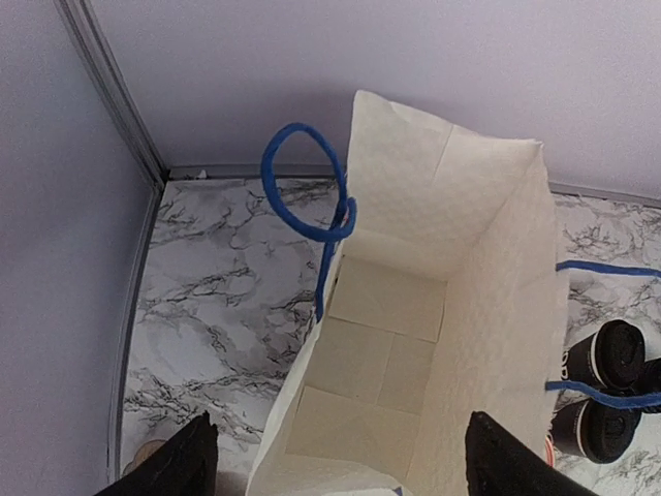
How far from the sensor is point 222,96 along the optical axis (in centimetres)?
43.9

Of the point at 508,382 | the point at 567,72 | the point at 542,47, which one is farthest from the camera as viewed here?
the point at 567,72

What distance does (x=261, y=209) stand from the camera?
0.518 meters

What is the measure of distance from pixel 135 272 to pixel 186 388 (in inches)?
7.91

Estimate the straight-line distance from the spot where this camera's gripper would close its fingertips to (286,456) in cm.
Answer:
33.6

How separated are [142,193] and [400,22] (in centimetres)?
48.9

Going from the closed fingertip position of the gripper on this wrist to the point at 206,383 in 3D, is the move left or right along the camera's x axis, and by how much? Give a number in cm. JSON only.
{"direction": "left", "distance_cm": 16.8}

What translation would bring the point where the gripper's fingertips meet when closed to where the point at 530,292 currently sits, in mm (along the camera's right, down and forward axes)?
(129, -28, 116)

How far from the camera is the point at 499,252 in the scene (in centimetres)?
28.5

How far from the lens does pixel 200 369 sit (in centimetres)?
41.1

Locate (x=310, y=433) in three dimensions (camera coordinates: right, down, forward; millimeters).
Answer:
(-32, 215, 384)

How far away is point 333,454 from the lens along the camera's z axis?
37.3 centimetres

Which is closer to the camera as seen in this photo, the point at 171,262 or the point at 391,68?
the point at 391,68

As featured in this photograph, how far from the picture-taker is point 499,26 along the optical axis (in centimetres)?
32.9

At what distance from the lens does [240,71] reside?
15.88 inches

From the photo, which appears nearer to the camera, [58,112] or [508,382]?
[508,382]

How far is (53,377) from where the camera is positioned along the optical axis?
301 mm

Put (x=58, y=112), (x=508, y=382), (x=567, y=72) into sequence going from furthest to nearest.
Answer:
(x=567, y=72)
(x=58, y=112)
(x=508, y=382)

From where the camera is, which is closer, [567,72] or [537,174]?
[537,174]

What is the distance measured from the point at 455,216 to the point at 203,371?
0.353 meters

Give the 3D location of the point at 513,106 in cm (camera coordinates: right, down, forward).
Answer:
(26.1, -21.9, 43.8)

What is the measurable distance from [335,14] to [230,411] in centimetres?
49.1

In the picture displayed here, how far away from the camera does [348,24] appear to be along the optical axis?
1.139 feet

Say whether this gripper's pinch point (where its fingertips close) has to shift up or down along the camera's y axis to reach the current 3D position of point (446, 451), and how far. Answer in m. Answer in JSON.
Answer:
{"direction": "down", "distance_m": 0.124}

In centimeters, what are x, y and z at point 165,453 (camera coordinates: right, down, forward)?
(-4.2, 4.8, 6.9)

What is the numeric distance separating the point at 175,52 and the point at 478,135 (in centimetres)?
38.3

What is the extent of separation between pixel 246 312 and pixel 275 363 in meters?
0.078
